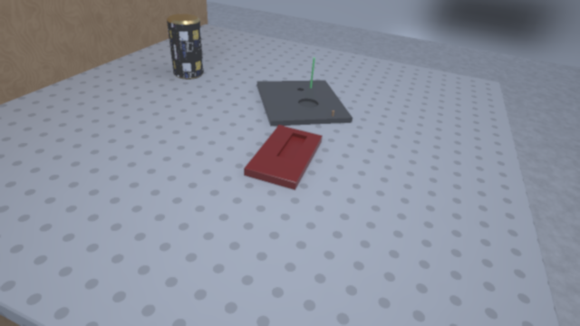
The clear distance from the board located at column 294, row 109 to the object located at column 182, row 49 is 13 cm.
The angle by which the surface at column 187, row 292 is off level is 0 degrees.
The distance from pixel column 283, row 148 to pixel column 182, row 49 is 34 cm.
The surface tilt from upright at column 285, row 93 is 90 degrees.
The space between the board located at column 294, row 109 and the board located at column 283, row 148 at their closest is 2 cm.
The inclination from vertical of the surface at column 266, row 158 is 90 degrees.
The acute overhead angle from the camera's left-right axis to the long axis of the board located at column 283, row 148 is 70 degrees.
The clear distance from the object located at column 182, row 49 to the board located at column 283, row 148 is 27 cm.
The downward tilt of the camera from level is 36 degrees.
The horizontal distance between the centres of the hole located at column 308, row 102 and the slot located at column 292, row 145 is 17 cm.
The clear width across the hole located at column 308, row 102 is 4 cm.
